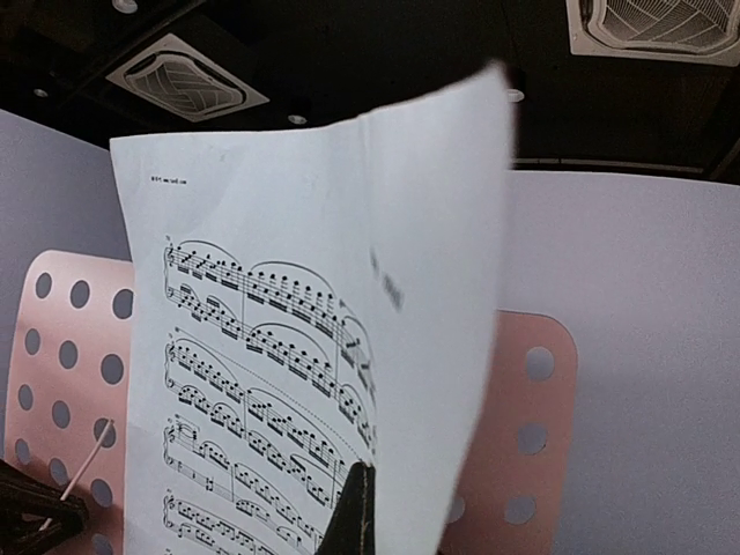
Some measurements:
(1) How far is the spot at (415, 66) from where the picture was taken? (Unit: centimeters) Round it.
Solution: About 245 cm.
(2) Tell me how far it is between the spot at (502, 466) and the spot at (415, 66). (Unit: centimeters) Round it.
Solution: 274 cm or so.
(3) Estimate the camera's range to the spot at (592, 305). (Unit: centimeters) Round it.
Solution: Looks like 48 cm.
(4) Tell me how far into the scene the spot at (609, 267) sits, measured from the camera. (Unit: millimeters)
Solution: 474 mm or so.
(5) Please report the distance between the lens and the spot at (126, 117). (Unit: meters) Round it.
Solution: 3.04 m.
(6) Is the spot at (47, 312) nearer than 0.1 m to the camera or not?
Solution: No.
